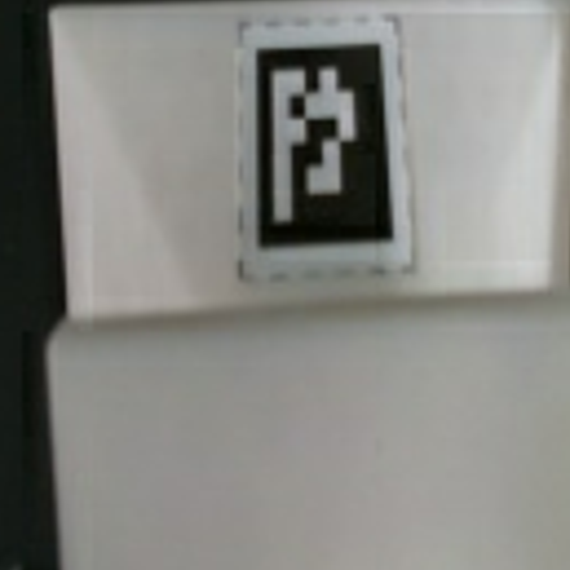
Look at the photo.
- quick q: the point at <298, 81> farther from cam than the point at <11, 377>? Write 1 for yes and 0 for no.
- 0
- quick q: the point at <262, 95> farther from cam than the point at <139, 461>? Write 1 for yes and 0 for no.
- 1
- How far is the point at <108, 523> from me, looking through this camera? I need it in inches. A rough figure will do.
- around 3 inches
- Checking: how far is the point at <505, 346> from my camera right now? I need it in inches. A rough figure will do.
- around 3 inches
